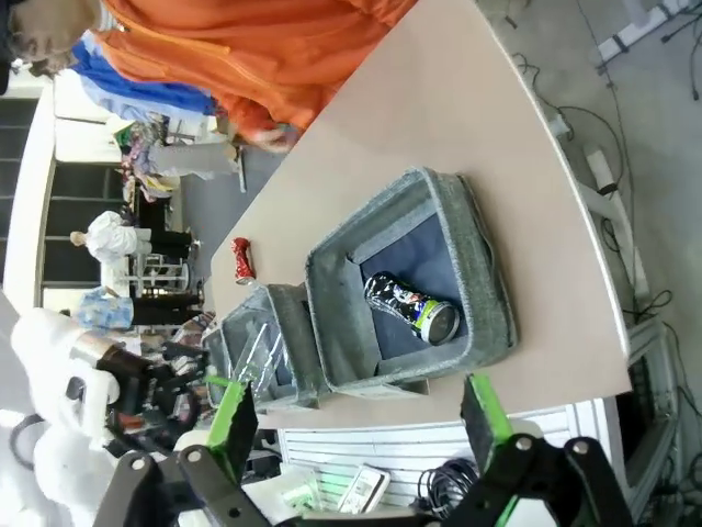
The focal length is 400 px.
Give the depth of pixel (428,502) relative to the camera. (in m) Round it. 0.66 m.
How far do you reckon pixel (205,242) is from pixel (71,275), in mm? 3101 mm.
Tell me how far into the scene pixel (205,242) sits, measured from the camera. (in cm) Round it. 424 cm.
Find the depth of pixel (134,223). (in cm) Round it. 475 cm.
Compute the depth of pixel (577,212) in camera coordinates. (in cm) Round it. 35 cm.
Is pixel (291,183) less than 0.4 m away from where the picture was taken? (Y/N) N.
